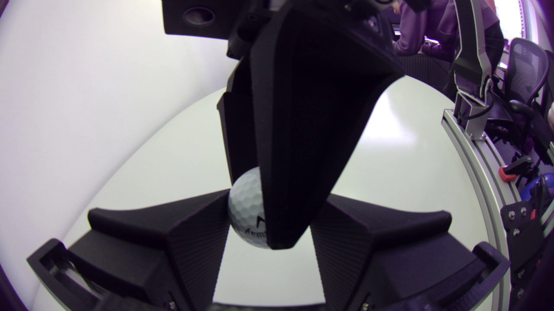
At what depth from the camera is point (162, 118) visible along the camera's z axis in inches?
27.26

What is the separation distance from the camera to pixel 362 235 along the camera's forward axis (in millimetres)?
55

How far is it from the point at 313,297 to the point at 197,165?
0.350 m

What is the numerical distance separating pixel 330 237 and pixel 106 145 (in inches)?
26.32

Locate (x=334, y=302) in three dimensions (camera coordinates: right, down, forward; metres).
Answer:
(0.033, 0.082, 0.071)

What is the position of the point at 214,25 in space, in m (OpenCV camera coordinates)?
(-0.030, -0.065, 0.093)

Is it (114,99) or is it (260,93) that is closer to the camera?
(260,93)

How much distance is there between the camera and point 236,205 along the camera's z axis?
8.9 centimetres

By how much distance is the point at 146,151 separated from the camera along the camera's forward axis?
0.538 m

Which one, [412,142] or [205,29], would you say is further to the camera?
[412,142]

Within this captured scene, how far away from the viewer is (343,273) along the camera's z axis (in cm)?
6.6

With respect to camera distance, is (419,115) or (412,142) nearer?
(412,142)

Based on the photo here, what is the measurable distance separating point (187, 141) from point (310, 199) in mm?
514

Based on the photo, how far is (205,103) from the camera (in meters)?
0.759

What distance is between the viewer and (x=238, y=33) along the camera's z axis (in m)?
0.085

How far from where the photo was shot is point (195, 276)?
0.223ft

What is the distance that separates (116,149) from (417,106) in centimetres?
90.8

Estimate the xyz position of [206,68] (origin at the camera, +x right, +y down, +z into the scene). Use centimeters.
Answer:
(-31.6, -37.2, 91.8)

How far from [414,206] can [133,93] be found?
80.8 cm

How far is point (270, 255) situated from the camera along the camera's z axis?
218mm

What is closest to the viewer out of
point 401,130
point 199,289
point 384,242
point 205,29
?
point 384,242

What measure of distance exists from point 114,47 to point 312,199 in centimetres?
73.8

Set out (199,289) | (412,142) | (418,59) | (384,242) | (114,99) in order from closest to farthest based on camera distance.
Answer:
(384,242) < (199,289) < (412,142) < (114,99) < (418,59)
